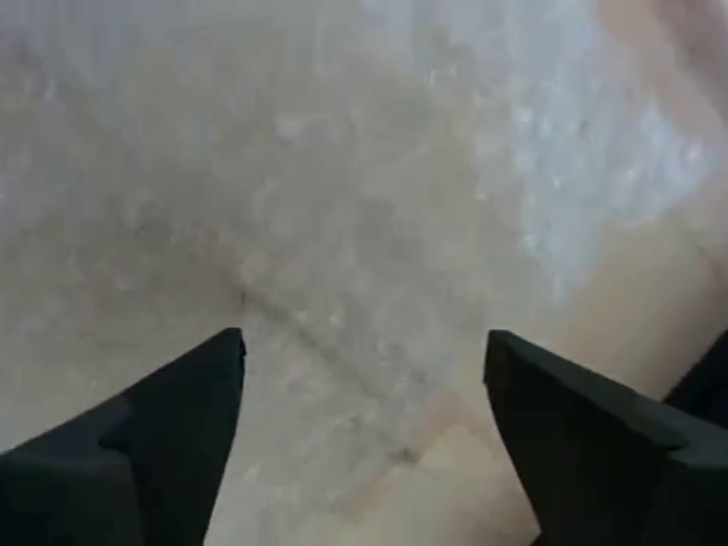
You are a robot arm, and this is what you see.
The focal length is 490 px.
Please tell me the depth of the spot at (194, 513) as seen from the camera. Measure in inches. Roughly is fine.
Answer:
3 in
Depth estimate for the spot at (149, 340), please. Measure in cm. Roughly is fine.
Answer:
11 cm
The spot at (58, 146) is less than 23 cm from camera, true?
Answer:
yes
